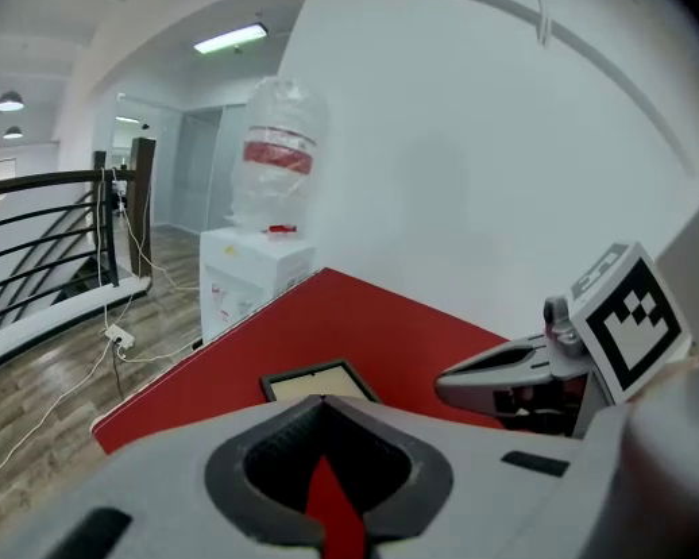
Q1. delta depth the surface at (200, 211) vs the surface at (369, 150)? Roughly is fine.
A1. 2.53 metres

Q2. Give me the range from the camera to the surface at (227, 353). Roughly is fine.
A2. 0.27 metres

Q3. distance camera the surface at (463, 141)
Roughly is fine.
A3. 0.62 metres

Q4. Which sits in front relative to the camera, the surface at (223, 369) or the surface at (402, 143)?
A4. the surface at (223, 369)

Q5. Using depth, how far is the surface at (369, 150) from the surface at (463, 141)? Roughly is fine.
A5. 0.34 metres

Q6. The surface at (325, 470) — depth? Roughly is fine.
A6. 0.17 metres

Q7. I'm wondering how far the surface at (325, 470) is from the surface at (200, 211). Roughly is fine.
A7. 4.42 metres

